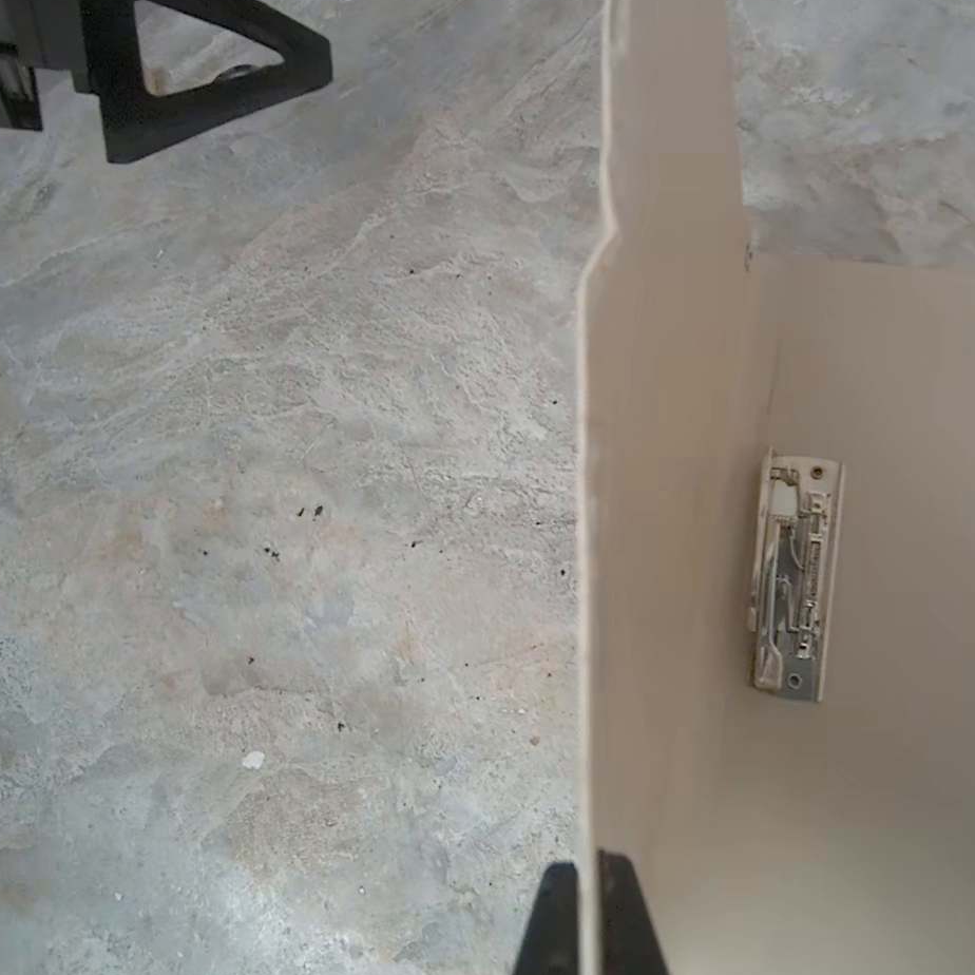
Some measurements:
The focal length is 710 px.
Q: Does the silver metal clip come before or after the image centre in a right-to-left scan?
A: before
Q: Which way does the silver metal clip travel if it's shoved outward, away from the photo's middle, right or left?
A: right
